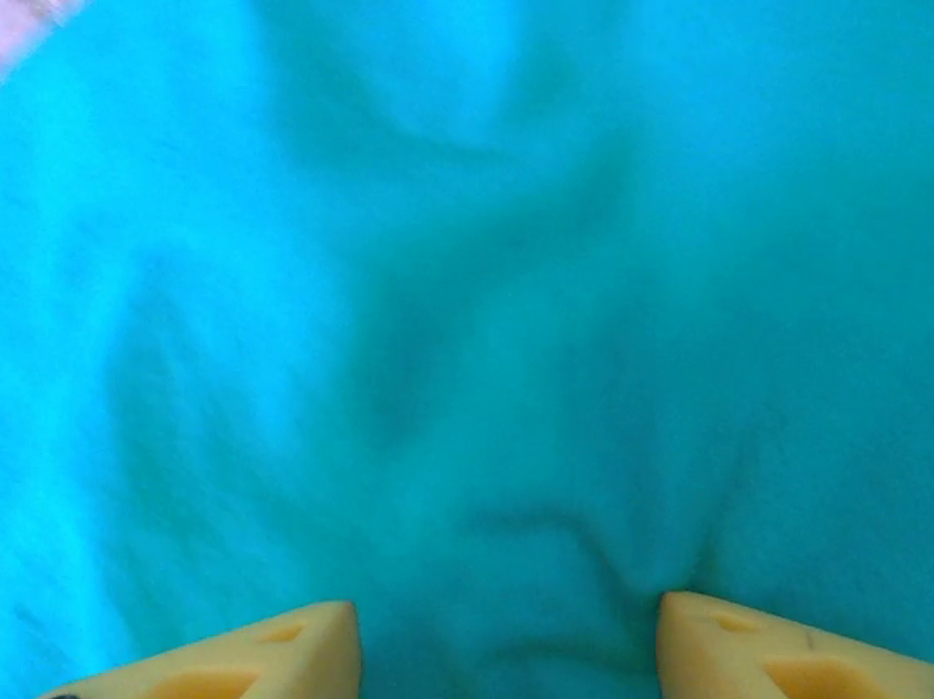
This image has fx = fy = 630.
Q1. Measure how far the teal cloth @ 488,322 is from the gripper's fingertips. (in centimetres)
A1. 4.7 cm

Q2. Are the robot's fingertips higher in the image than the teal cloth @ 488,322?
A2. no

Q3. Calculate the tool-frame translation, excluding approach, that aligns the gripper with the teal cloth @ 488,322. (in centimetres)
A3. left 0.3 cm; up 3.8 cm

